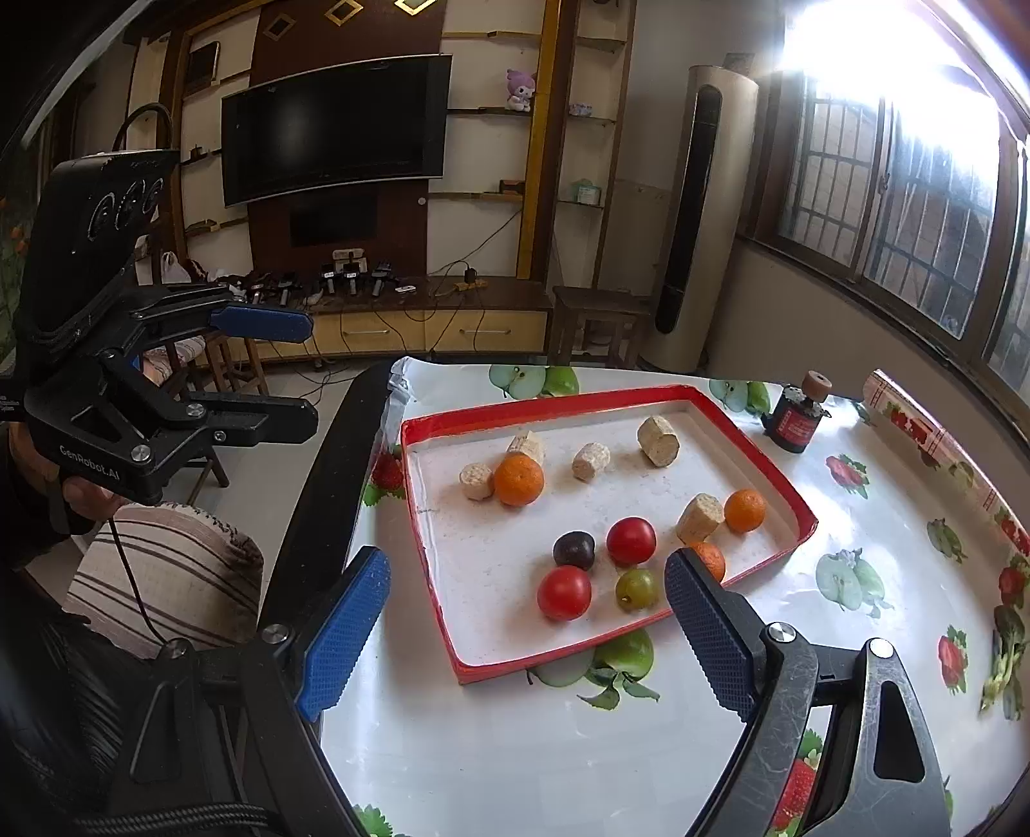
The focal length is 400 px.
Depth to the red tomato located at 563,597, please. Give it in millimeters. 207 millimeters
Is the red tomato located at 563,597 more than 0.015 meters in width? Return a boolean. True
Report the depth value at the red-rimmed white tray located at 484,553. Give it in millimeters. 253 millimeters
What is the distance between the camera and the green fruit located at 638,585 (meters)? 0.221 meters
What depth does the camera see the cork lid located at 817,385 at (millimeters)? 334 millimeters
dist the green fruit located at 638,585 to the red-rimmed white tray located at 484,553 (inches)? 4.0 inches
